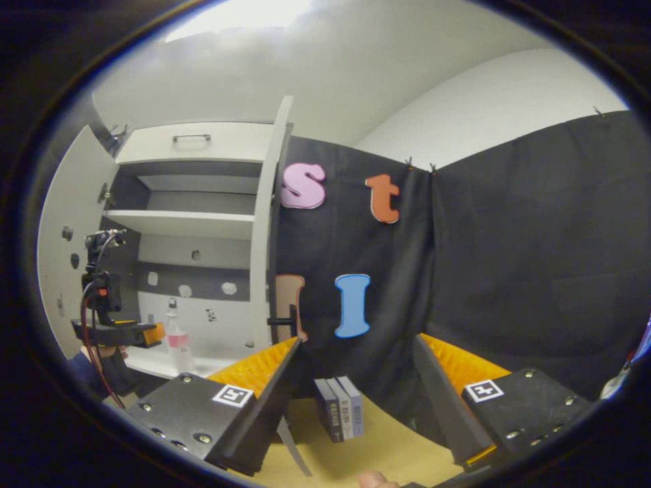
Which one is farther, camera-wise: pixel 409,121 or pixel 222,215? Pixel 409,121
Is distance camera to pixel 338,104 smaller than 3 m? Yes
how much deeper in the frame is pixel 376,125 than pixel 391,89 About 0.50 m
what depth is pixel 193,239 at About 0.67 m
Could you estimate how far pixel 309,95 is from the camera? About 1.40 m
Pixel 376,125 and pixel 222,215: distance? About 1.92 m
